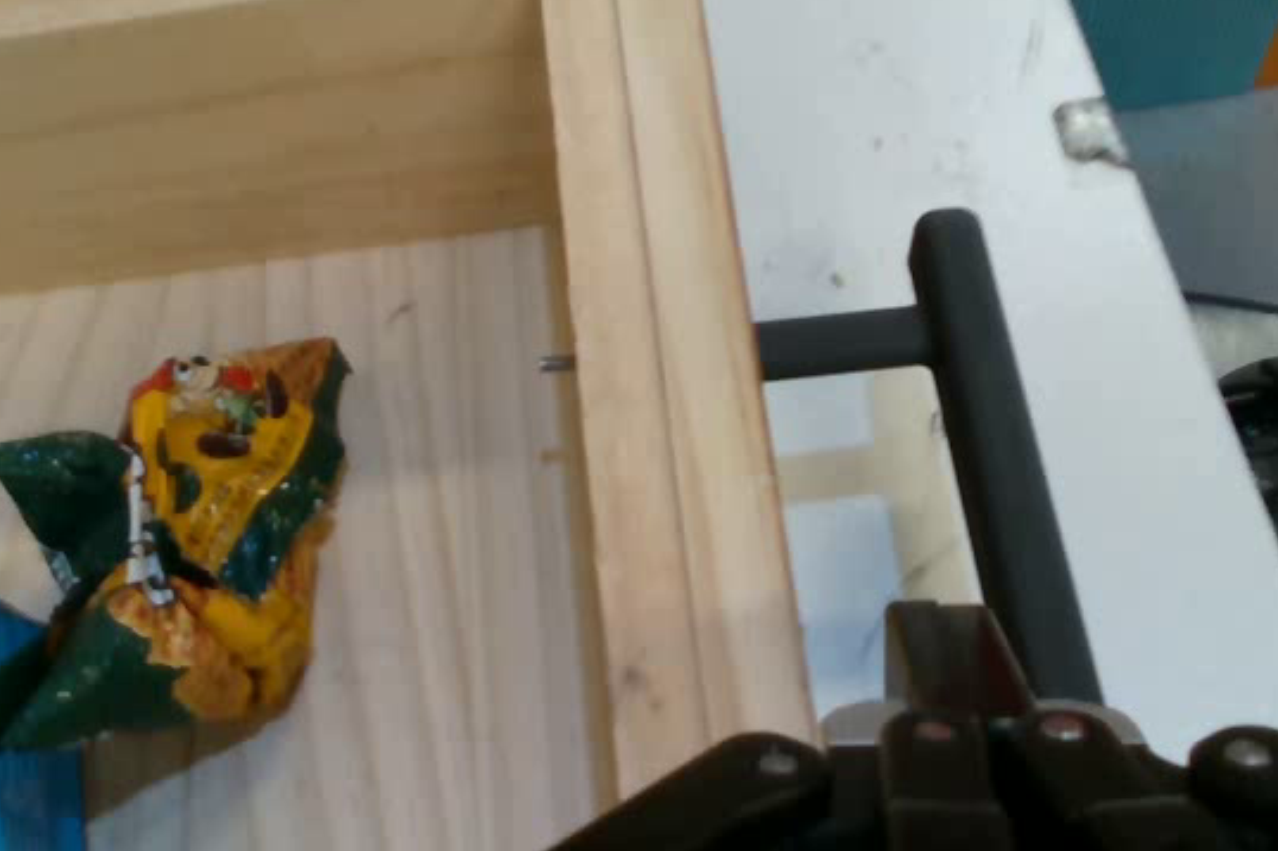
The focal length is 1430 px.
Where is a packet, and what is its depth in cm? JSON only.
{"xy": [174, 536], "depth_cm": 28.2}
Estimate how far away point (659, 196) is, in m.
0.252
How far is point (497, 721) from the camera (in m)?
0.304
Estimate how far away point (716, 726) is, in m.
0.209
